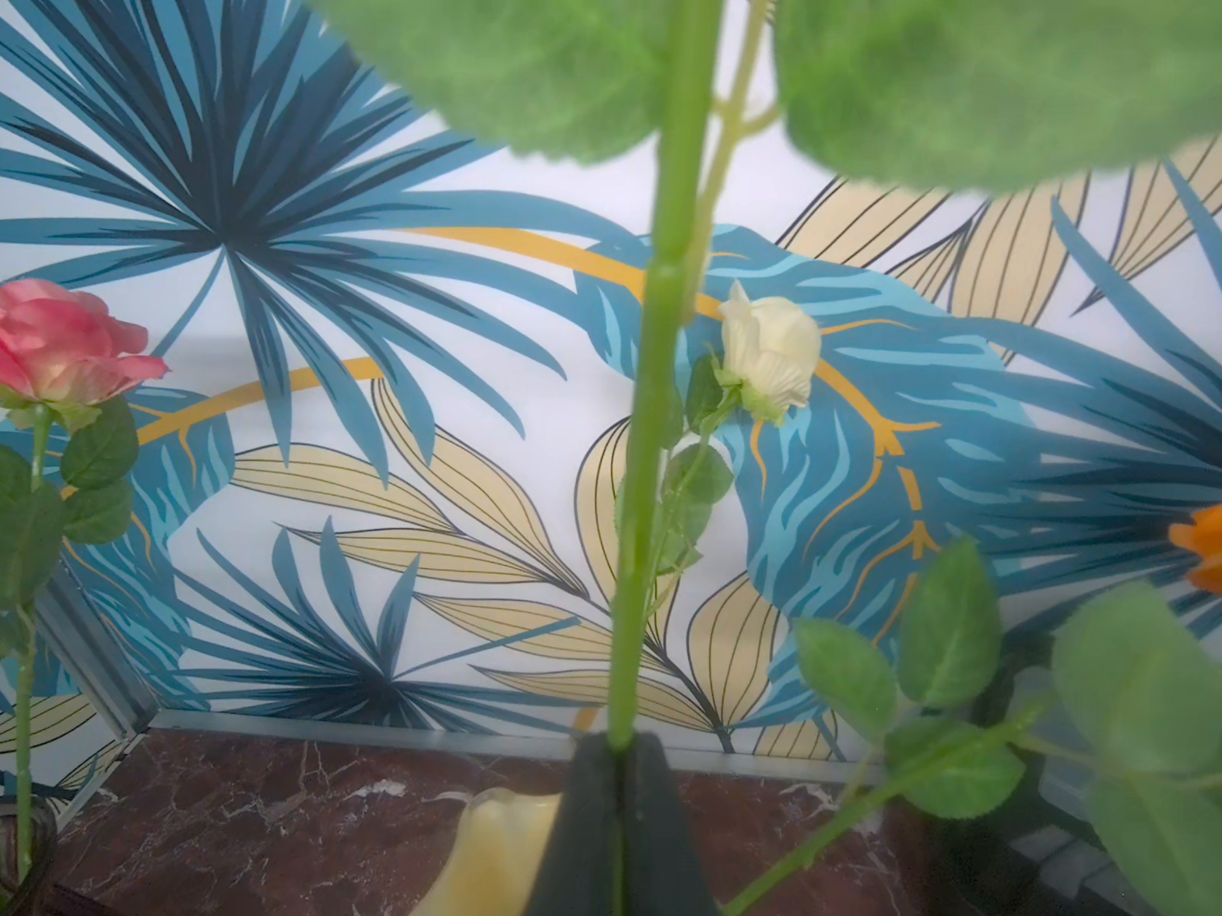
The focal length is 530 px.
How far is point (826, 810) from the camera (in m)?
0.483
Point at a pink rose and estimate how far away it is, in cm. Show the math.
Pixel: (36, 338)
Edges: (43, 400), (52, 283)
Apparent span = √((52 − 43)² + (400 − 283)²) = 117 px
True span ≈ 5.1 cm
Distance from the camera = focal length × true span / apparent span = 530 × 5.1 / 117 = 23.1 cm
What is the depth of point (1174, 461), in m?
0.373
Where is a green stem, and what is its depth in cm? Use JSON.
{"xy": [893, 786], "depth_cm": 19.0}
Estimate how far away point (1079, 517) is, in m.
0.400
